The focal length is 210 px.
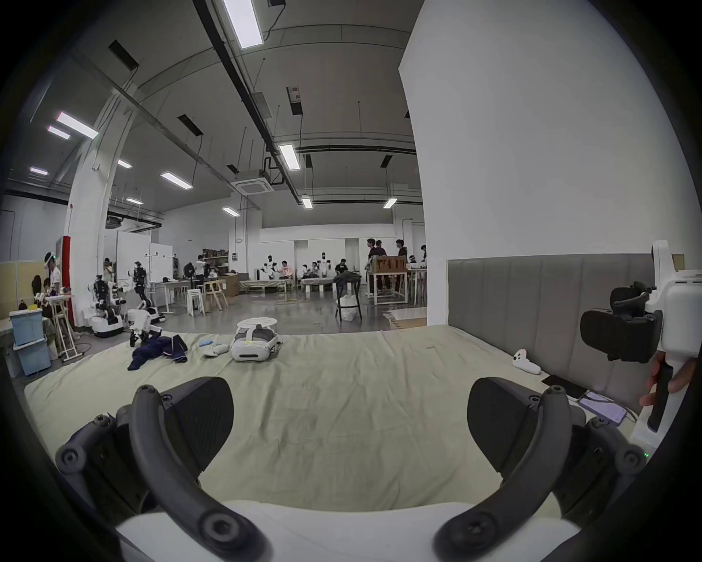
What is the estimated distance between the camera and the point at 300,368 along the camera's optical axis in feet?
2.212

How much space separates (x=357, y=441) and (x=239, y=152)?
26.189 feet

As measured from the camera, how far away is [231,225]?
23.960ft

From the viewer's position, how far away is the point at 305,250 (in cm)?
745.4

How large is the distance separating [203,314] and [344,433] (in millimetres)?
4530

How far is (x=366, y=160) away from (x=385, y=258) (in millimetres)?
4885

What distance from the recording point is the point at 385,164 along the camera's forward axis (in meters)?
7.284

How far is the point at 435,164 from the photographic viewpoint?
1.271 meters

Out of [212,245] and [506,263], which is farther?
[212,245]

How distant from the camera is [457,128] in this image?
918 millimetres

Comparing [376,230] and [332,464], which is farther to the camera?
[376,230]

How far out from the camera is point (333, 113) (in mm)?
4545

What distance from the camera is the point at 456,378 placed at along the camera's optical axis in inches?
21.51

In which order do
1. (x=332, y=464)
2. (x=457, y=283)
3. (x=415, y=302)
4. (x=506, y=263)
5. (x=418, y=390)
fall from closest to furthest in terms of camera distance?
(x=332, y=464), (x=418, y=390), (x=506, y=263), (x=457, y=283), (x=415, y=302)

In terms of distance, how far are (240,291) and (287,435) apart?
777.6cm

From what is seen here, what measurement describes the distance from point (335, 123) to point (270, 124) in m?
1.928

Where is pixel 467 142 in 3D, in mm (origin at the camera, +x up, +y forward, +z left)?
(770, 865, -643)

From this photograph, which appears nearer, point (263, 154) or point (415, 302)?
point (415, 302)

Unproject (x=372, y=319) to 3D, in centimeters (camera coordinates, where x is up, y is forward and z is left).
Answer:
(-61.5, 331.2, -34.8)

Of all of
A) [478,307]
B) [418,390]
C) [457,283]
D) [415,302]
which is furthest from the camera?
[415,302]

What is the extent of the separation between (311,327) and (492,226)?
264.7cm

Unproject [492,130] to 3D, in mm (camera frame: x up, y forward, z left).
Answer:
(711, 650, -663)

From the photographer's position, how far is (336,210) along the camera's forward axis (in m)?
7.716
